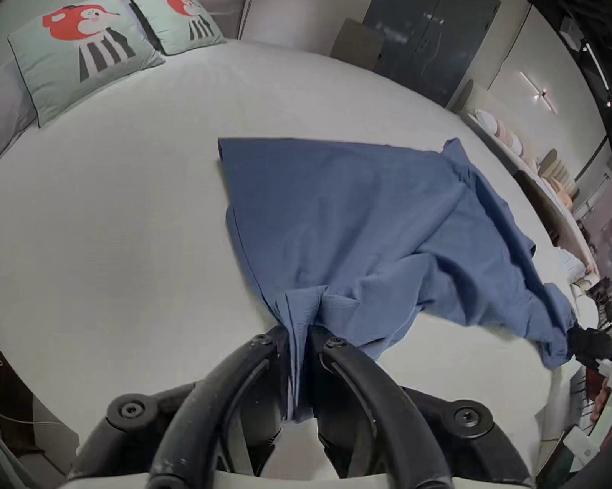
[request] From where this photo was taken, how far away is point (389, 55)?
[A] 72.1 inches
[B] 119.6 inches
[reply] A
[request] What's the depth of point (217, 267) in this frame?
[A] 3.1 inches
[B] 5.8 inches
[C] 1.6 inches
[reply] B
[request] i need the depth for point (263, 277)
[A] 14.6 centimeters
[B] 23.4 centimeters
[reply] A
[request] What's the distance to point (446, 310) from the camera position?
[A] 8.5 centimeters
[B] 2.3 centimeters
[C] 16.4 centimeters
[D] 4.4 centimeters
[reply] C
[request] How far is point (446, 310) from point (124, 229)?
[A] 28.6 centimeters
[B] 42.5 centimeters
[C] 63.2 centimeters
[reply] A
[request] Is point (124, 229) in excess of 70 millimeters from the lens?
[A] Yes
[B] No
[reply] A
